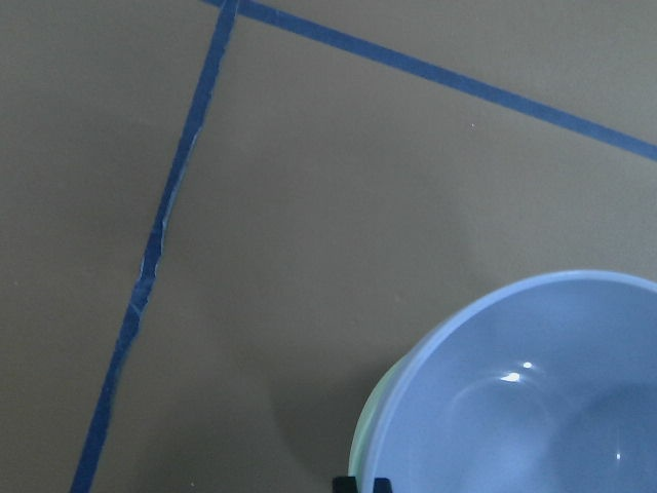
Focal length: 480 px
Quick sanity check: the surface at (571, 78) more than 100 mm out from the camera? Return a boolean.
true
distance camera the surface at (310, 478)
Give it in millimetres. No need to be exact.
267 mm
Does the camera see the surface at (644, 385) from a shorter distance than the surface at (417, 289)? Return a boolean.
true
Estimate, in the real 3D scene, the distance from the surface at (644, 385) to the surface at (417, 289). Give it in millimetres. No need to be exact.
120 mm
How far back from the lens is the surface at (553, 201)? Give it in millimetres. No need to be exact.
294 mm
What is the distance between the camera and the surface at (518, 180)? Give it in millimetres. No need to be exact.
291 mm
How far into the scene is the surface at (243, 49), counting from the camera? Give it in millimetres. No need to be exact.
269 mm
